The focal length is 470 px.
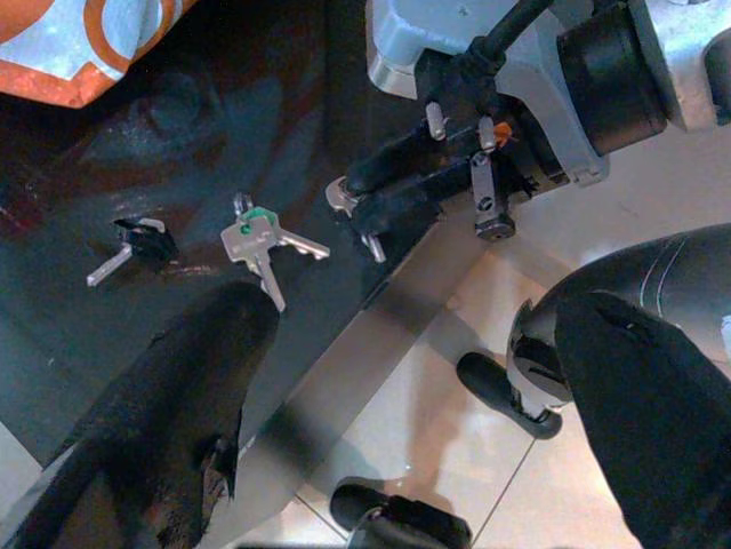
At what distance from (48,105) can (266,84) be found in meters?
0.133

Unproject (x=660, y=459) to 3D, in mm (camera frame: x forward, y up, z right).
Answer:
(67, -27, 43)

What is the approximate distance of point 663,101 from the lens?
142mm

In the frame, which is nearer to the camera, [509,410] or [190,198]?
[190,198]

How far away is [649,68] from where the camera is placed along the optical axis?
0.138 meters

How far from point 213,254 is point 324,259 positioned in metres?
0.059

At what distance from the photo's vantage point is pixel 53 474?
0.179 feet

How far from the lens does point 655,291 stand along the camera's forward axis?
31.3cm

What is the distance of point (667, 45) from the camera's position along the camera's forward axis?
126 mm

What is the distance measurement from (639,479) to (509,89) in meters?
0.108

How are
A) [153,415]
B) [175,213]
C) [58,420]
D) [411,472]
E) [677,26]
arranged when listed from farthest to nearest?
[411,472]
[175,213]
[58,420]
[677,26]
[153,415]

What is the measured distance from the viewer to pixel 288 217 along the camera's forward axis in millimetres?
251

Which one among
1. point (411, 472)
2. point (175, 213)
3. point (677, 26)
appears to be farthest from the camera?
point (411, 472)

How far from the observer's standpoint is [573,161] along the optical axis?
0.509ft

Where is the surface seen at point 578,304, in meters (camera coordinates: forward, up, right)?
(0.094, -0.006, 0.042)

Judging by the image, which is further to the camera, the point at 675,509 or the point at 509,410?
the point at 509,410

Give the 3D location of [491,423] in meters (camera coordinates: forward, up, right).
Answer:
(0.718, -0.230, 0.189)

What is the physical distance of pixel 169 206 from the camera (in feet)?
0.833

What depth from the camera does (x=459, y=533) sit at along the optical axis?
0.398 metres

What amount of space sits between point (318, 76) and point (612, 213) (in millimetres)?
486

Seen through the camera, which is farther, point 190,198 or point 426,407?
point 426,407

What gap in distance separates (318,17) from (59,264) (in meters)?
0.221

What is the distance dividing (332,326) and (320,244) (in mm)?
45
